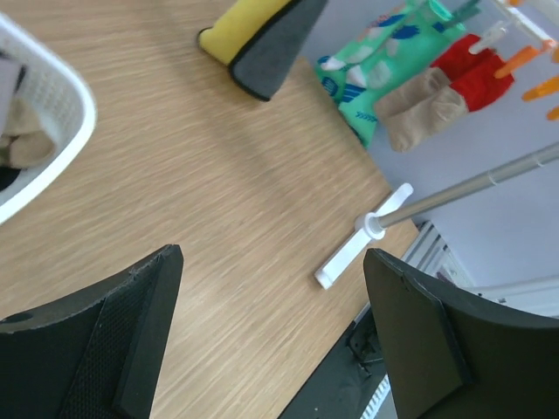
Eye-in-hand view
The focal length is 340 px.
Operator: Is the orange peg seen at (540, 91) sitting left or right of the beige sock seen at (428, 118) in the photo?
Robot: Right.
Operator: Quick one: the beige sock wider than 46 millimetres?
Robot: Yes.
